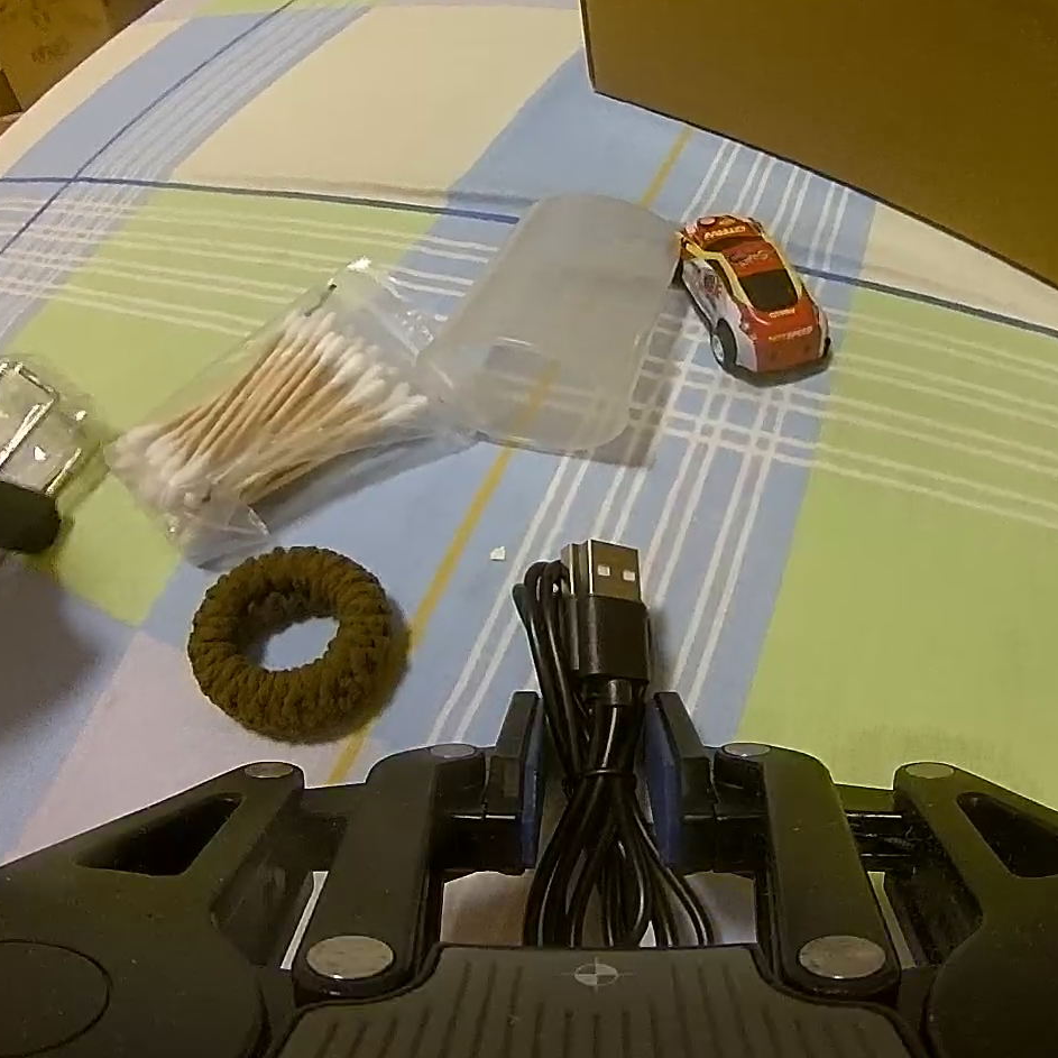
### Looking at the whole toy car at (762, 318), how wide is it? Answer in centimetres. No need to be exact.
Around 3 centimetres.

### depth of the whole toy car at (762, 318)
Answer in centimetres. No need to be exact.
Around 22 centimetres.

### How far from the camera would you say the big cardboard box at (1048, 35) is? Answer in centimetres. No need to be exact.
Around 18 centimetres.

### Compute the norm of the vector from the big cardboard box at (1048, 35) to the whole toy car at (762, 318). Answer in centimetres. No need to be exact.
Around 12 centimetres.

